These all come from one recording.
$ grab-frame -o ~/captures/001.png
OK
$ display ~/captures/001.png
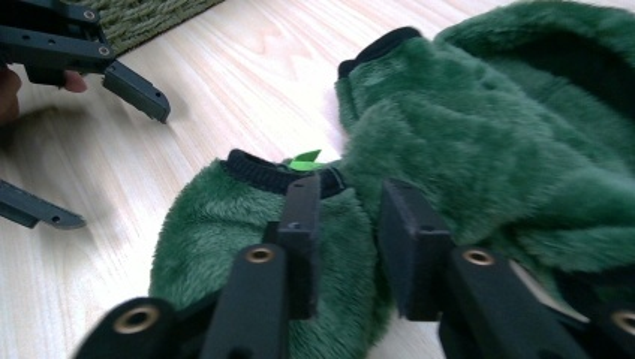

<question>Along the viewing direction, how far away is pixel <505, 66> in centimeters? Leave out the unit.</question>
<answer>18.8</answer>
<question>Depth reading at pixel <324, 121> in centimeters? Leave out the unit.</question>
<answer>20.1</answer>
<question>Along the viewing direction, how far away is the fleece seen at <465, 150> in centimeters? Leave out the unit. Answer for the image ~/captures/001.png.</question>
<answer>11.8</answer>
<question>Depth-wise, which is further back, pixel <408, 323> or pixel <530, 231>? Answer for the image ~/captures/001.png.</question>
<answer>pixel <408, 323></answer>
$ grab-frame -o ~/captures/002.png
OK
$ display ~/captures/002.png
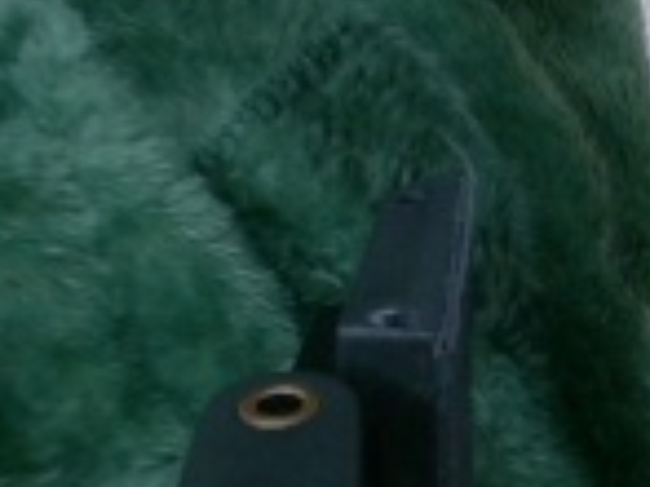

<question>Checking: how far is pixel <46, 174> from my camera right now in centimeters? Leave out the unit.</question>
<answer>12.3</answer>
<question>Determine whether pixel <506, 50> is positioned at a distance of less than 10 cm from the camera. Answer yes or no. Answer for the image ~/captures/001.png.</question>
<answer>No</answer>
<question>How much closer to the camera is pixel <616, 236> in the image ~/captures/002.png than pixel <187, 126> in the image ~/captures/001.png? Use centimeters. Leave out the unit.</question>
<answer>12.2</answer>
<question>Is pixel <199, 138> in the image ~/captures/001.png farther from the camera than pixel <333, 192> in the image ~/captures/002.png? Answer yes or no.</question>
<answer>Yes</answer>
